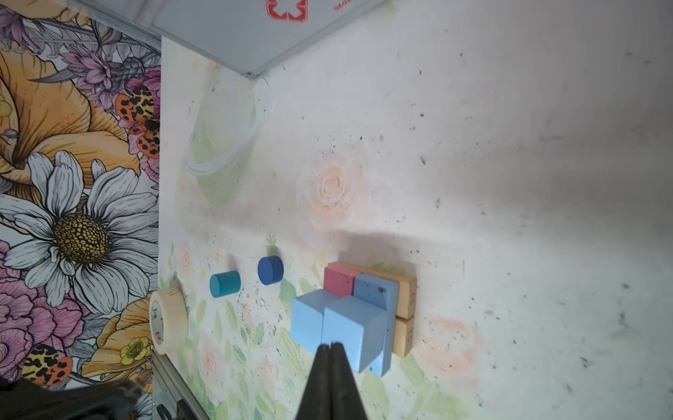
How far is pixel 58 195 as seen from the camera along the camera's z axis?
472 mm

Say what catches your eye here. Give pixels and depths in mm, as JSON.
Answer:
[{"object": "pink slab", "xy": [341, 280], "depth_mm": 181}, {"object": "teal cylinder", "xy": [224, 284], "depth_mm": 316}, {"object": "blue slab", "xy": [378, 291], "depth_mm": 162}]

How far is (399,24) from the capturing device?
0.591 ft

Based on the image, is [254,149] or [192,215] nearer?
[254,149]

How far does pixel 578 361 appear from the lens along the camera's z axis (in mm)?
121

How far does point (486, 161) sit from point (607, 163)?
0.050 metres

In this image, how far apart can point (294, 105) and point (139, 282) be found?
1.983ft

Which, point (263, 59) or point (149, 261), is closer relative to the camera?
point (263, 59)

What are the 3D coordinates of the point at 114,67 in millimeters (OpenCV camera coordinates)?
(-468, -318, 514)

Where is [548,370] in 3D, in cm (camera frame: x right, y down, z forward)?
(12.0, 7.6, 12.9)

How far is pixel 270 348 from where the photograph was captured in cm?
29.2

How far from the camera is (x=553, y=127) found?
12.6 centimetres

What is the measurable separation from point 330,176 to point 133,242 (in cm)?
59.2

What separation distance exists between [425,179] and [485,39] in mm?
85

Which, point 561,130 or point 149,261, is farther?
point 149,261

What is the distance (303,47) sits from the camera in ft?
0.791

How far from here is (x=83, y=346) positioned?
52.2 centimetres

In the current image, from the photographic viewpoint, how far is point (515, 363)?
13.8 centimetres
